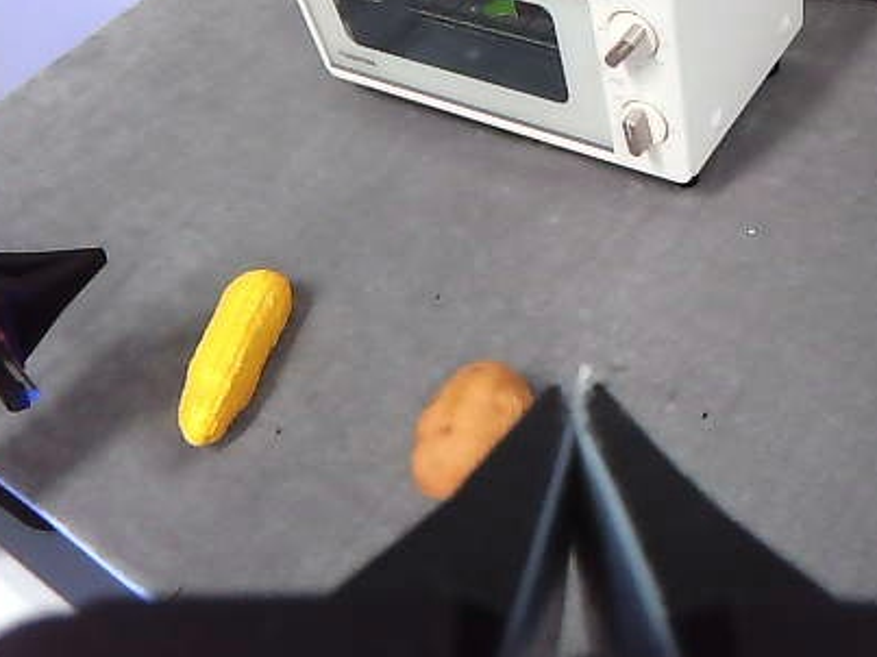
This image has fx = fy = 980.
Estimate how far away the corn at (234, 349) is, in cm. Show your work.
Physical size: about 12.9 cm
Edge pixels: (191, 444), (271, 270)
Size in pixels = sqrt((271 - 191)^2 + (444 - 270)^2) = 192 px
Depth = focal length * physical size / size in pixels = 980 * 12.9 / 192 = 65.8 cm
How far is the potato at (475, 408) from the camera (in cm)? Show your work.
Physical size: about 8.4 cm
Edge pixels: (415, 477), (510, 369)
Size in pixels = sqrt((510 - 415)^2 + (477 - 369)^2) = 144 px
Depth = focal length * physical size / size in pixels = 980 * 8.4 / 144 = 57.2 cm
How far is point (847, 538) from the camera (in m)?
0.544
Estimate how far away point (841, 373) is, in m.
0.616
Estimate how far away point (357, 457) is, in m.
0.625
